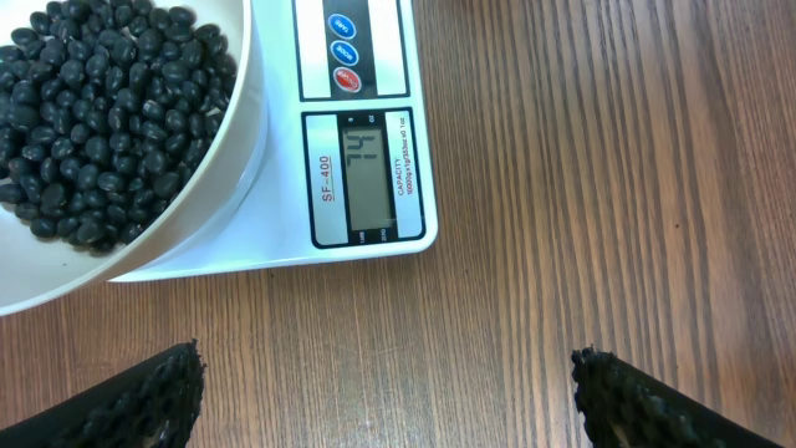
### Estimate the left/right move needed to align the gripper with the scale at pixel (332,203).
left: 3 cm

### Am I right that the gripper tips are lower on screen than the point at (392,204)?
yes

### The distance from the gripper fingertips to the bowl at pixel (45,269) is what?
about 15 cm

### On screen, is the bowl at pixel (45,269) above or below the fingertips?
above

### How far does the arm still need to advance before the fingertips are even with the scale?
about 11 cm

